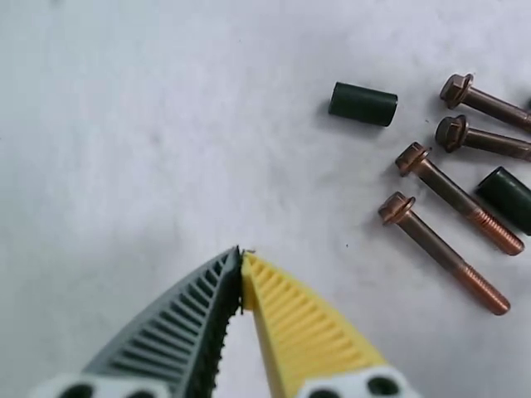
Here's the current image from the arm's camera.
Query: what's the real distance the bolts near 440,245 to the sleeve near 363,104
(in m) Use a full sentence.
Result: Taking depth into account, the bolts near 440,245 and the sleeve near 363,104 are 0.075m apart.
